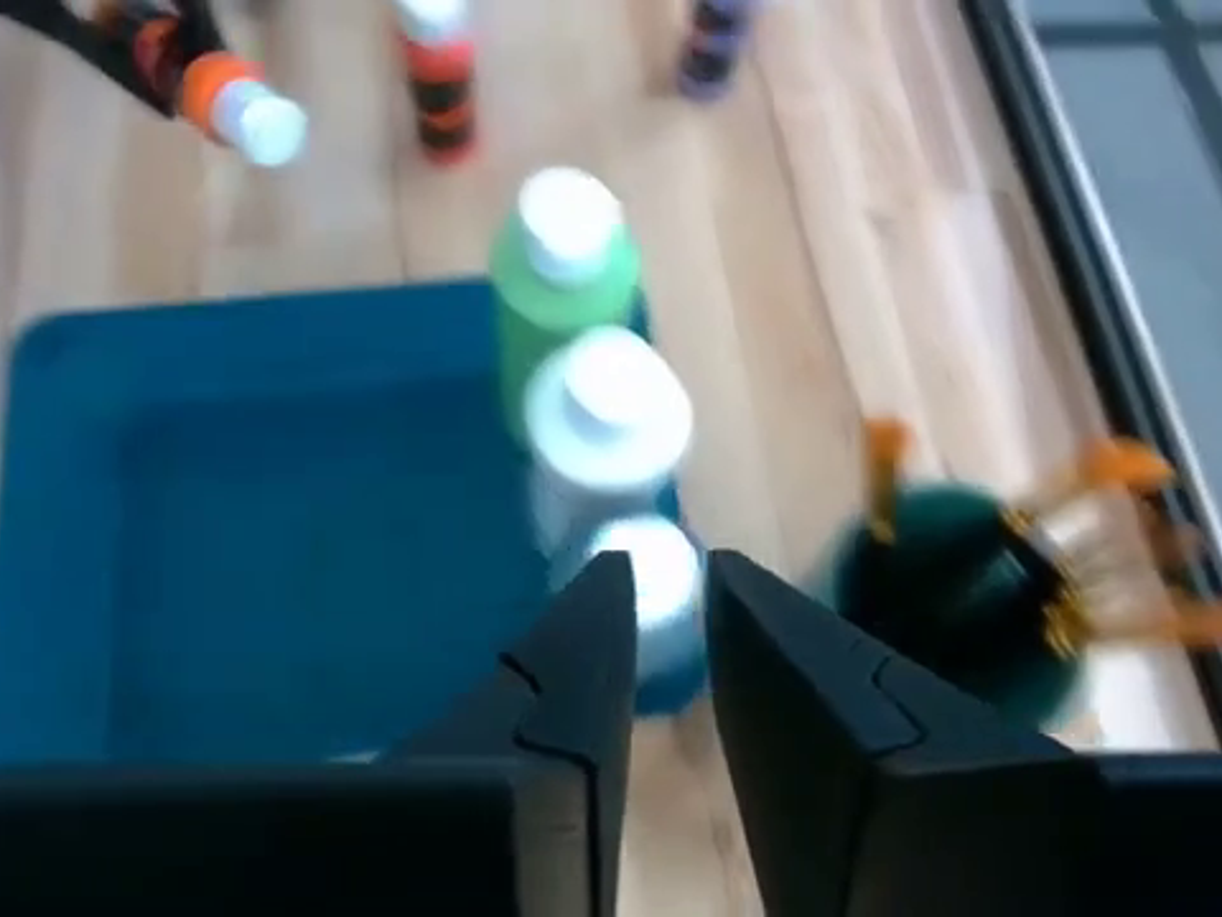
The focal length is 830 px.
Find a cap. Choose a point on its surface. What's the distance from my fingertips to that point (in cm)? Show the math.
Where the fingertips would meet: at (688, 593), depth ≈ 10.9 cm
Cap: at (568, 205), depth ≈ 24.7 cm
Forward = object depth − fingertip depth = 24.7 − 10.9 = 13.8 cm
Right of the fingertips ≈ -2.2 cm
Down from the fingertips ≈ -9.2 cm
Total distance = √(forward² + right² + down²) = √(13.8² + (-2.2)² + (-9.2)²) = 16.7 cm
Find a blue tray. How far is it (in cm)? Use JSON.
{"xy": [268, 576], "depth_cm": 36.5}
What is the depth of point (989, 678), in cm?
28.4
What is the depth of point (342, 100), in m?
0.452
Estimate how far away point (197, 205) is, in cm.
42.3
